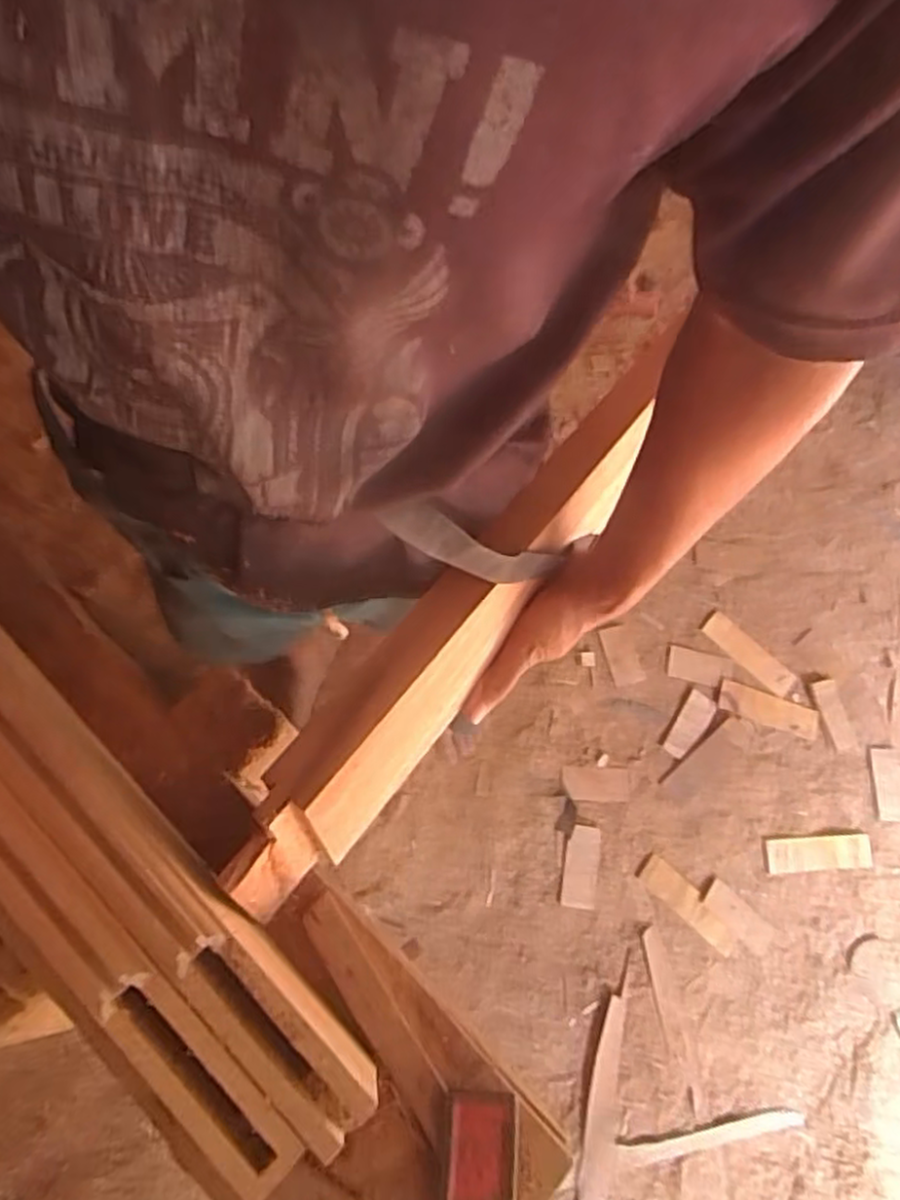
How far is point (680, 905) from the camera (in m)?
1.16
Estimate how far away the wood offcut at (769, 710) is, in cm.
134.1
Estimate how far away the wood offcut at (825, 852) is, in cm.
122.7
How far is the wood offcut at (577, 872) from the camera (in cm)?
118.9
